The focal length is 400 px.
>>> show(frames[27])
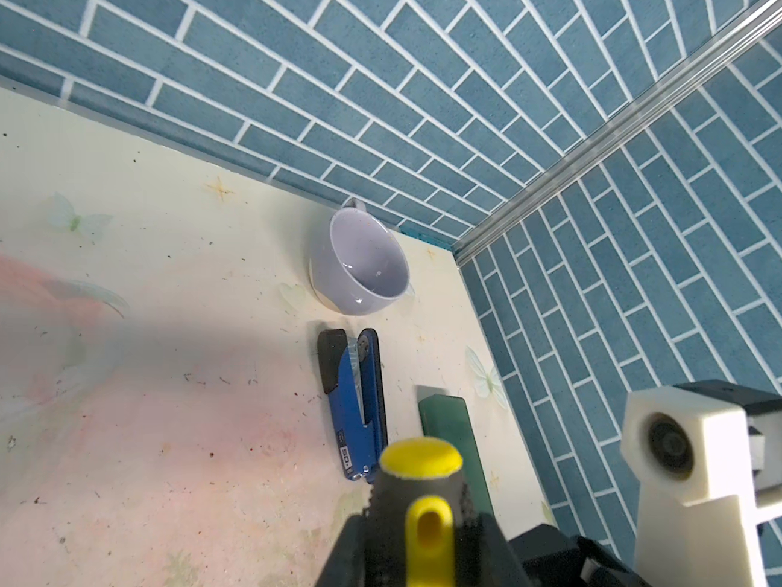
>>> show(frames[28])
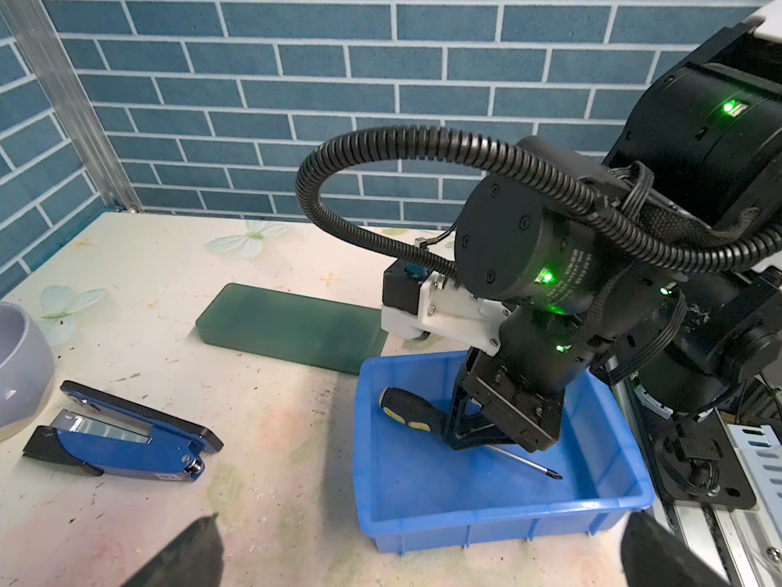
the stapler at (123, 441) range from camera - 12.9 inches
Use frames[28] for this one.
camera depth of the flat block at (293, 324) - 16.7 inches
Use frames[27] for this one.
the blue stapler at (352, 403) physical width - 2.1 inches
